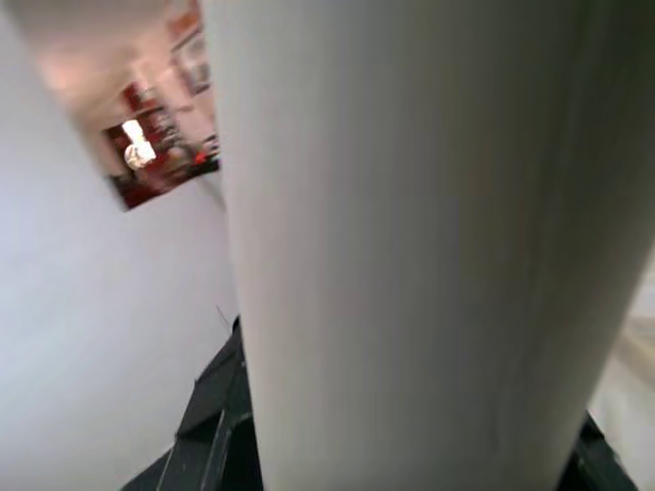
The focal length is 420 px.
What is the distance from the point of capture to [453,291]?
0.049 metres

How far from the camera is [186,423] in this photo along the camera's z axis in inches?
2.60

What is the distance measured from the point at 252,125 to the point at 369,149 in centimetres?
1.5

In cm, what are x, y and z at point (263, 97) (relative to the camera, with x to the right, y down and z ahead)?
(-0.8, -1.6, 4.7)

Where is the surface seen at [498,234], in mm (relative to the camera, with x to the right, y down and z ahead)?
(19, -1, 46)

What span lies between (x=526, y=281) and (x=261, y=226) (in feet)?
0.109

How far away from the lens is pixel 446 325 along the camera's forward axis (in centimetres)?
5.1

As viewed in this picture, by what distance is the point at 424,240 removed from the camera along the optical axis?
0.046 m

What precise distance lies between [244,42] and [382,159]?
20 millimetres

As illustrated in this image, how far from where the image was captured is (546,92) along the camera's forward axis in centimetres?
4.1

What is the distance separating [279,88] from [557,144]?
0.030 m

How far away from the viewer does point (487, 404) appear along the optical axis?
0.057 meters

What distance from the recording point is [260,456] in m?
0.065

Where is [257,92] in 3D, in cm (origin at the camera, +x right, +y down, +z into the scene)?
(-0.8, -1.7, 4.7)

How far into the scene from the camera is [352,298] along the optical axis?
5.1 cm

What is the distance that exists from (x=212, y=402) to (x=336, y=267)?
3.5 centimetres

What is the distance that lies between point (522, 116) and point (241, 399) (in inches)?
2.21

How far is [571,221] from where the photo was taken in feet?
0.156
